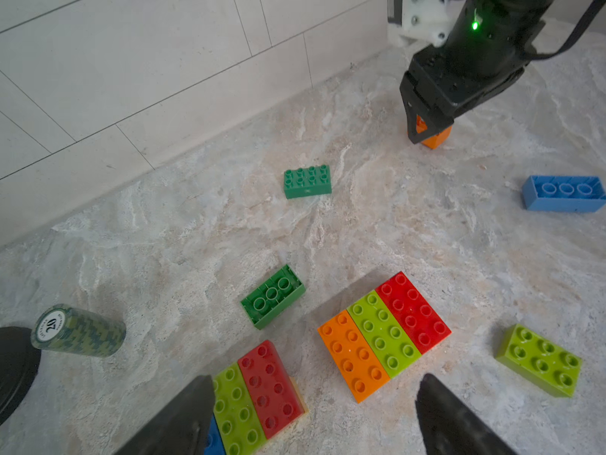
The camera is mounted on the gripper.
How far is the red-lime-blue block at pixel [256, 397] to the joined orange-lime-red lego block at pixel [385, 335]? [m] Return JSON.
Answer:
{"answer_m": 0.114}
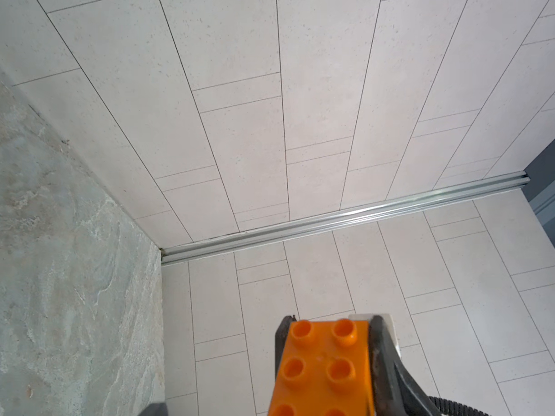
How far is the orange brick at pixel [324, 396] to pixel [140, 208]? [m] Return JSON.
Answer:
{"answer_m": 0.605}
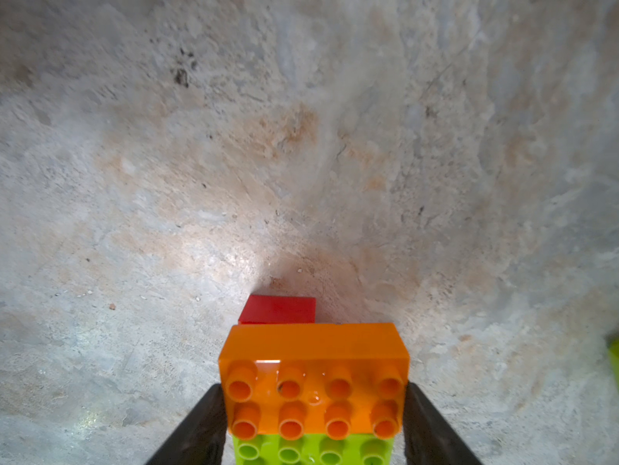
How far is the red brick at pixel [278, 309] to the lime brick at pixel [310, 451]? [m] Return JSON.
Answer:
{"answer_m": 0.051}
